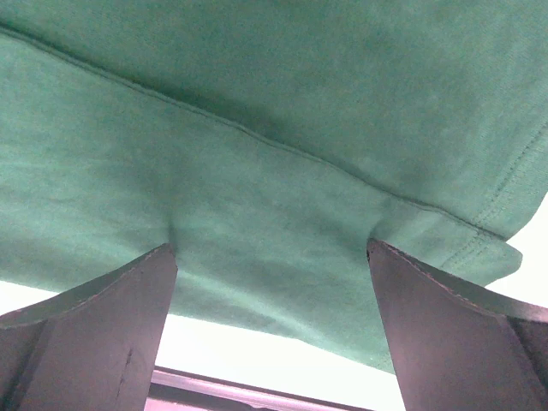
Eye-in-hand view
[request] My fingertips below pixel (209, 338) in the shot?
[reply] No.
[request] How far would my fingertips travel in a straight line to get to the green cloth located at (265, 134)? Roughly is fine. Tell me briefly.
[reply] The distance separating the green cloth located at (265, 134) from the fingertips is 5 centimeters.
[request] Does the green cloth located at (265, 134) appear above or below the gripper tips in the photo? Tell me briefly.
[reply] The green cloth located at (265, 134) appears above the gripper tips in the photo.
